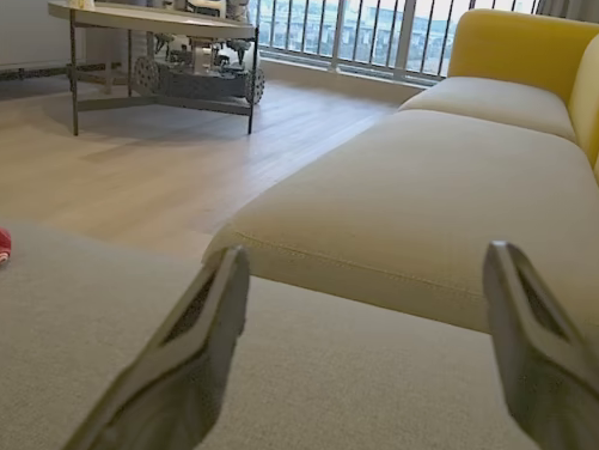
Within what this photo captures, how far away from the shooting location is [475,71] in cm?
284.8

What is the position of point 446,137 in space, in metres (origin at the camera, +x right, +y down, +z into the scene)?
(0.339, -0.202, 1.331)

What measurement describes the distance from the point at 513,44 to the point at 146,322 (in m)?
2.702

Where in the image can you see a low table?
[152,31]

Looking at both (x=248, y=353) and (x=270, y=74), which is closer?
(x=248, y=353)

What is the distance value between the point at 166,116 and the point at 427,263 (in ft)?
7.516

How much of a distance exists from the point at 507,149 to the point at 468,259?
676mm

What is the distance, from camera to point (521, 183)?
102.8 cm

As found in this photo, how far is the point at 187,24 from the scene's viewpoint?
2.207 meters

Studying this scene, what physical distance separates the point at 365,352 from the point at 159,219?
1290 millimetres

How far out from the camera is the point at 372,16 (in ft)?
13.346

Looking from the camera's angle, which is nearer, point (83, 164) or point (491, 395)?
point (491, 395)

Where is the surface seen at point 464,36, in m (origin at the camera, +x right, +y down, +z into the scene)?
(0.821, -0.938, 2.855)

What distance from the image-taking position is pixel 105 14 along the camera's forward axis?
2.159 meters

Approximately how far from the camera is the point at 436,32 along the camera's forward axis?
12.905 ft

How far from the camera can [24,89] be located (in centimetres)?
295.7

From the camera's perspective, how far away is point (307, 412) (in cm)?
37.4

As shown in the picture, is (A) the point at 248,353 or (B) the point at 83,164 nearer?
(A) the point at 248,353
